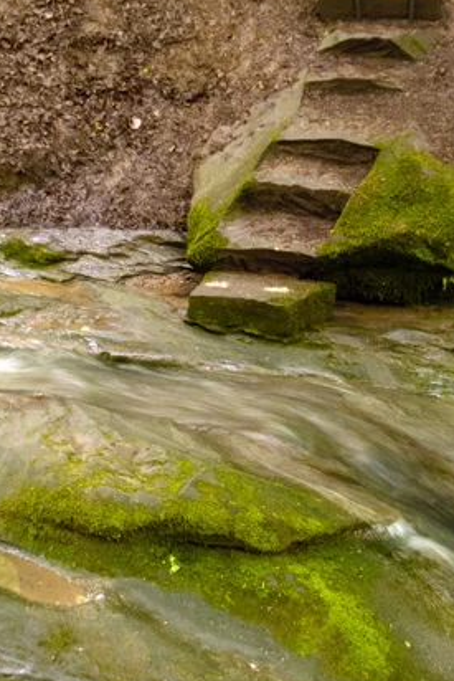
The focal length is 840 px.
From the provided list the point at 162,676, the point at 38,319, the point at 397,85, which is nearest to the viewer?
the point at 162,676

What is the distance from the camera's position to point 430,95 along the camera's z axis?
8.95m

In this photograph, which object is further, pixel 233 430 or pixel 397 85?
pixel 397 85

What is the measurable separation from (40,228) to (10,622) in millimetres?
5961

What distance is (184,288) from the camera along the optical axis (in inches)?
326

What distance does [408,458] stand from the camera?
573 centimetres

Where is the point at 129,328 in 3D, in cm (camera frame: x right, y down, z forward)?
(-86, -11, 736)

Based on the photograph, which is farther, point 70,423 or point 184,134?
point 184,134

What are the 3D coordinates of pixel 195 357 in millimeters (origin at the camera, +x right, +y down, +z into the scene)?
(-265, 146, 7037)

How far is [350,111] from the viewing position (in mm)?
8938

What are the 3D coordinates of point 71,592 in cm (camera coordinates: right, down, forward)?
(-73, 119, 392)

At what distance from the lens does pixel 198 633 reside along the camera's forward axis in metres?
3.89

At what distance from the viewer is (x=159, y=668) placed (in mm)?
3726

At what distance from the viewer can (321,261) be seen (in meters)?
7.77

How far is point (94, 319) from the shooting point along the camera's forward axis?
7.45m

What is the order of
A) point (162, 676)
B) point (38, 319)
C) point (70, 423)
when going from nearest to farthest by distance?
point (162, 676), point (70, 423), point (38, 319)

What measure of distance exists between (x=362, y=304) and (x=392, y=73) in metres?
2.86

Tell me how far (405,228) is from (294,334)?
140 centimetres

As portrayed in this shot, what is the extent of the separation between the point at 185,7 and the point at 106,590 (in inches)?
329

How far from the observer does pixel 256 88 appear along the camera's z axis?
989 centimetres

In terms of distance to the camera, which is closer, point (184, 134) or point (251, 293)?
point (251, 293)

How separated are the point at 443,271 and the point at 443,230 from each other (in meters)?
0.38

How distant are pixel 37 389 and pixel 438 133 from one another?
5.21m
